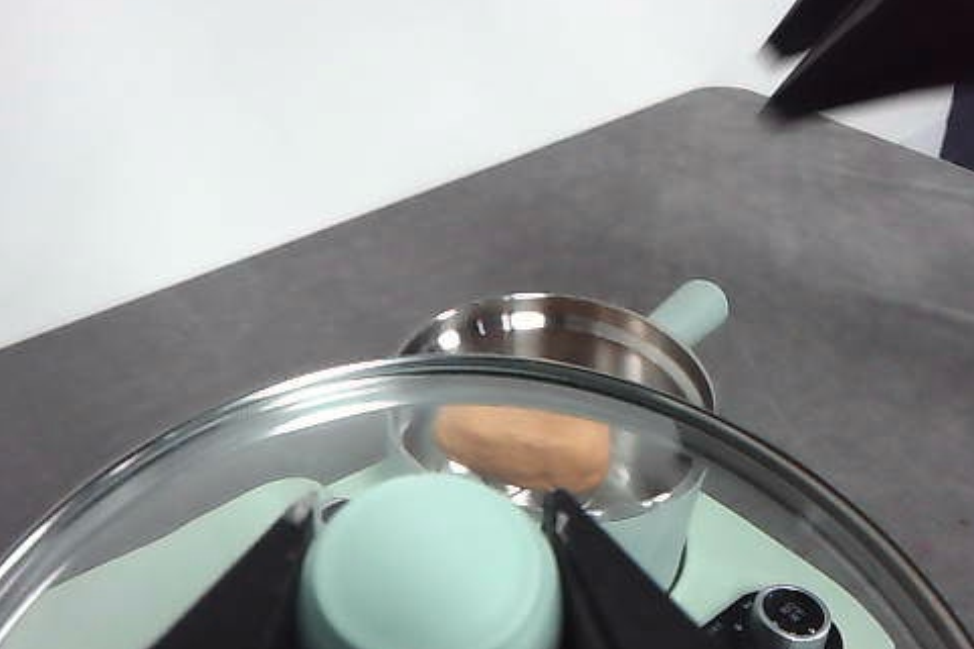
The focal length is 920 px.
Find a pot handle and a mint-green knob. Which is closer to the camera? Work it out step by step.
Pot handle: at (694, 308), depth ≈ 51.9 cm
Mint-green knob: at (429, 605), depth ≈ 9.6 cm
Comparison: 9.6 < 51.9
Closer: mint-green knob
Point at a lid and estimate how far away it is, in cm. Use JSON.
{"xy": [134, 548], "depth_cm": 16.2}
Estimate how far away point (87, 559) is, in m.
0.155
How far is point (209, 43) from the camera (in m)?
0.690
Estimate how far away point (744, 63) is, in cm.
109.9
